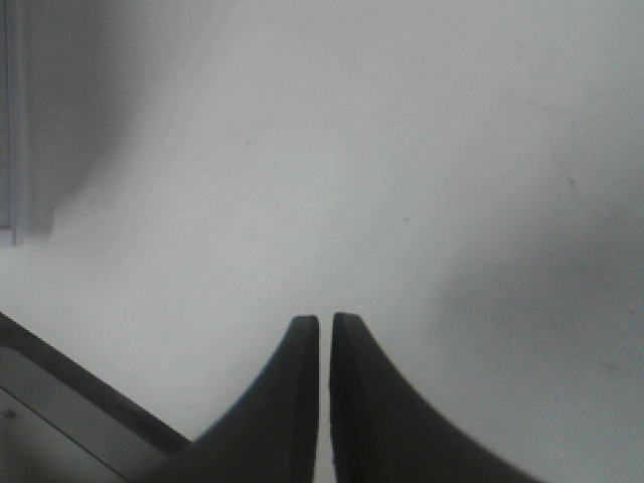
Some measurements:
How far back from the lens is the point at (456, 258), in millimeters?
Approx. 240 millimeters.
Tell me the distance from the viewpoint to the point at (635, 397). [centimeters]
Approx. 22.3 centimeters.
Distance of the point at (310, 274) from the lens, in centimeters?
Approx. 25.6 centimeters.
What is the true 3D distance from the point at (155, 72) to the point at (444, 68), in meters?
Approx. 0.154 meters.
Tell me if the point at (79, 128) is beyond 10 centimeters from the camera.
Yes.
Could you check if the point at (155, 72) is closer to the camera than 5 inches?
No.
